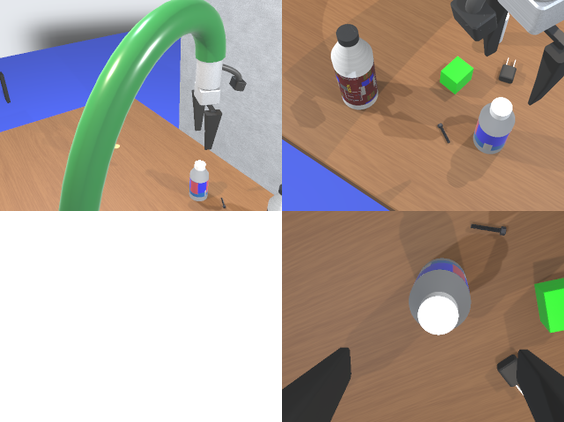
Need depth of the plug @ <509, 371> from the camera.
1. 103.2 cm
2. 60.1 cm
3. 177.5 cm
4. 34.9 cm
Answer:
4
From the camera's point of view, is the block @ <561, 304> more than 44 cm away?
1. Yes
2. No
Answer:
2
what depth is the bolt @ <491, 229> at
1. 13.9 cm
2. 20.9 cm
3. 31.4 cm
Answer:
3
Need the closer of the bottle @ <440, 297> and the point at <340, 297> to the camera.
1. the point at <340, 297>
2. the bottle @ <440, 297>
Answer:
2
